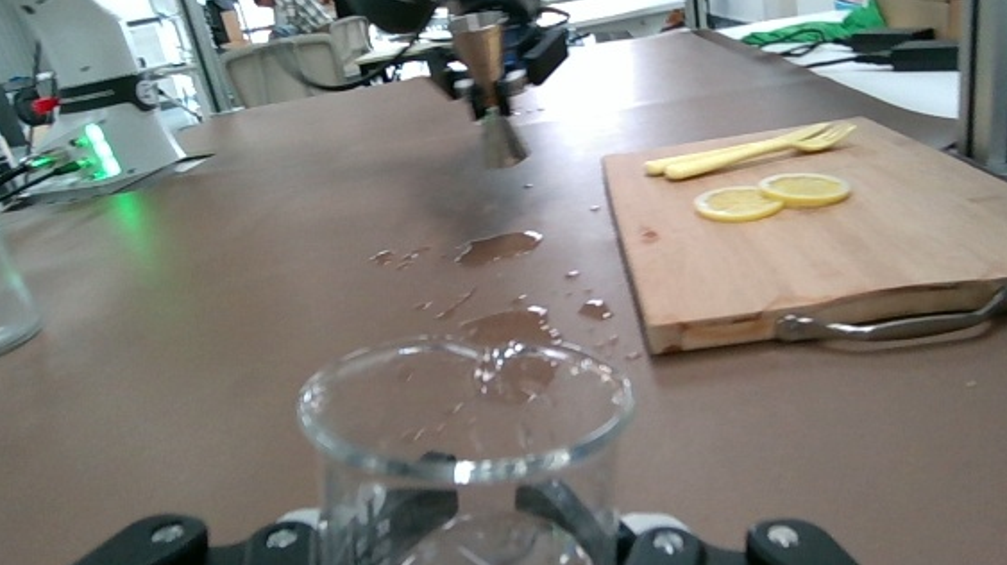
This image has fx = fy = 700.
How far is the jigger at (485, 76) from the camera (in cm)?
45.6
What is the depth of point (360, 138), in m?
1.052
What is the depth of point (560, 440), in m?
0.122
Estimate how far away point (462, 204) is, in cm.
63.8
